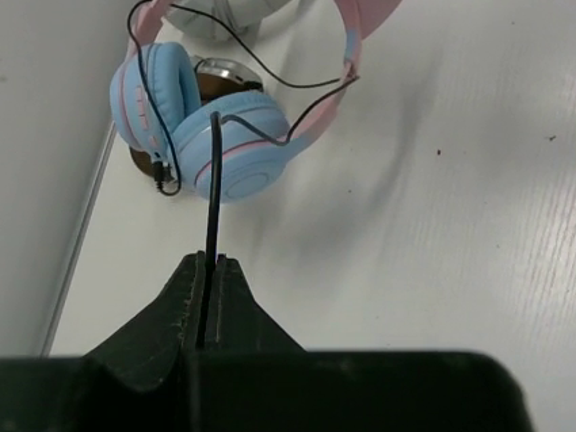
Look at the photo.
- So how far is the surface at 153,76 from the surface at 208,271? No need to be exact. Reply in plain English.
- Roughly 11 inches.
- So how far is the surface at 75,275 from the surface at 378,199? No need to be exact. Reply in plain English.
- Roughly 16 inches.
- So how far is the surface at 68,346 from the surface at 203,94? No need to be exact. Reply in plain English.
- Roughly 14 inches.
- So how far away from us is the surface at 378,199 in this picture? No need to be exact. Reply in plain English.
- Approximately 19 inches.
